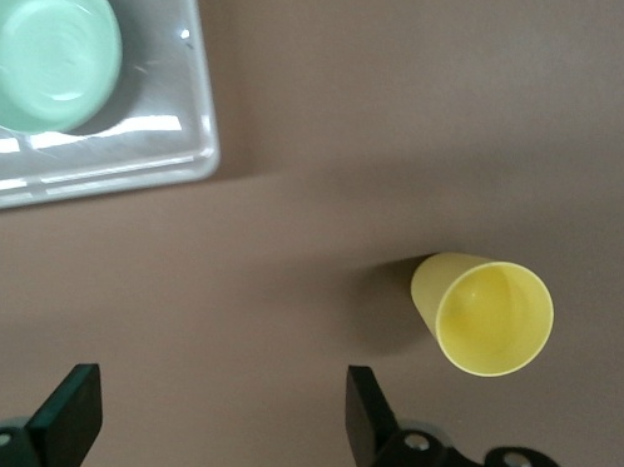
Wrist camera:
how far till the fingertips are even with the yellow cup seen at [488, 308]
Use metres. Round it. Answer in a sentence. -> The forward offset of the yellow cup seen at [488, 308] from the gripper's fingertips along the tool axis is 0.20 m.
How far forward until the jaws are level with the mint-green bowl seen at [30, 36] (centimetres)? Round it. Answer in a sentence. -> Along the gripper's pointing direction, the mint-green bowl seen at [30, 36] lies ahead of the fingertips by 22 cm.
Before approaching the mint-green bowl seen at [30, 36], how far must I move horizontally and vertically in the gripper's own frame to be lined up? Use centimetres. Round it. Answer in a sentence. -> To line the gripper up with the mint-green bowl seen at [30, 36] in its own frame, it should move 16 cm left and 18 cm up.
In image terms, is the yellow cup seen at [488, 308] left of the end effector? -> no
